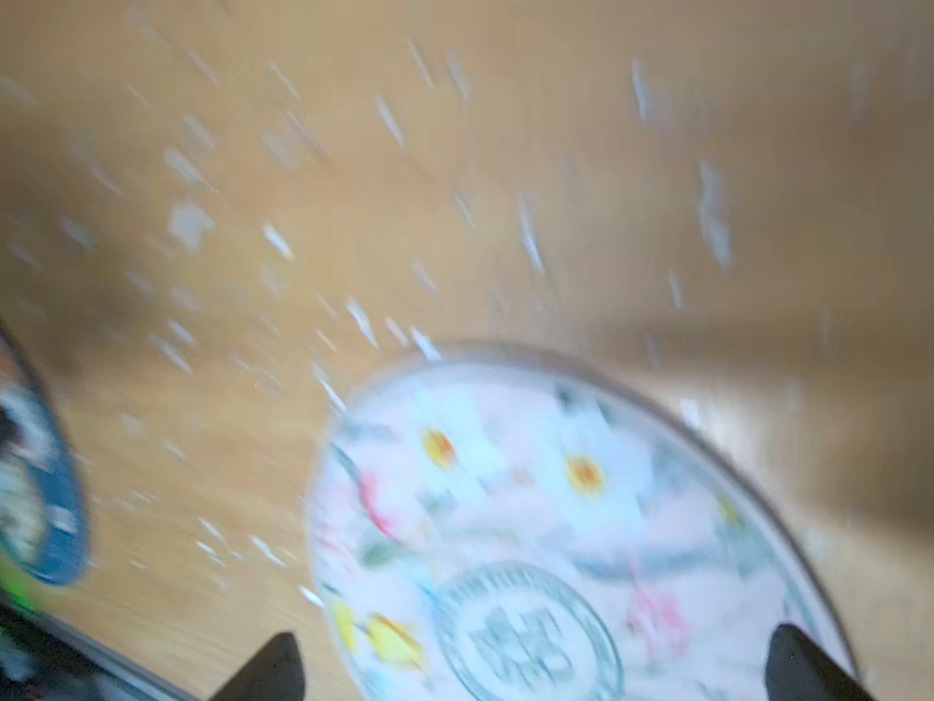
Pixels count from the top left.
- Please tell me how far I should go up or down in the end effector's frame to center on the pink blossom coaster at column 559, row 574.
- Down 31 millimetres.
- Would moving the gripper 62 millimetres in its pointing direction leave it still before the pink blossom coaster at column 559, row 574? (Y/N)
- N.
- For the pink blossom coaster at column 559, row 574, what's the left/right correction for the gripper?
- Right 11 millimetres.
